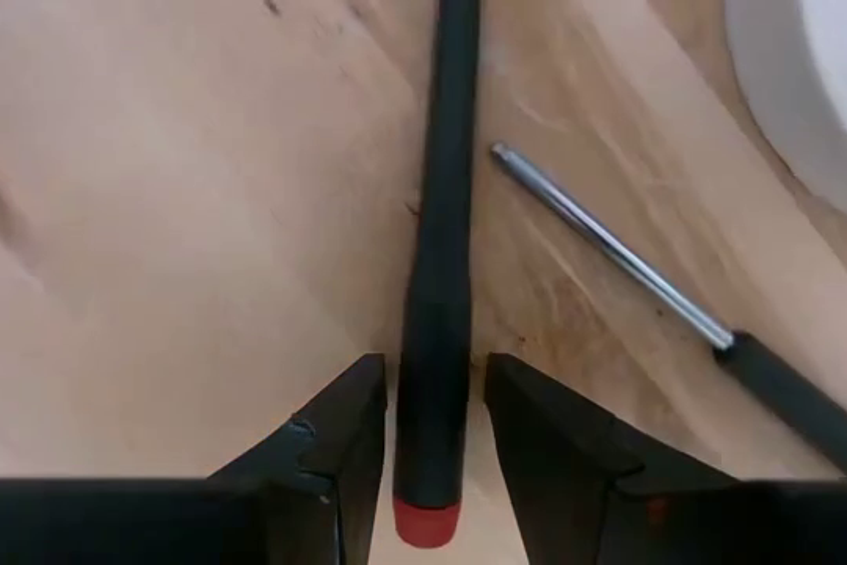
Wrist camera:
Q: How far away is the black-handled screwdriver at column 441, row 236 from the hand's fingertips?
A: 0.032 m.
